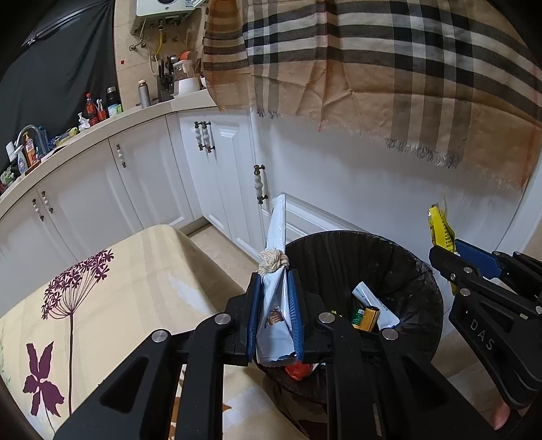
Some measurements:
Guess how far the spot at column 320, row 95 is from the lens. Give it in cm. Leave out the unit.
25.1
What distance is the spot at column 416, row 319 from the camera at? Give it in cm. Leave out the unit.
24.3
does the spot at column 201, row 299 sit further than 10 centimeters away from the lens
Yes
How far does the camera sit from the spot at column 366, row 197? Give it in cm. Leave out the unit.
36.0
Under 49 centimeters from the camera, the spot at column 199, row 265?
Yes
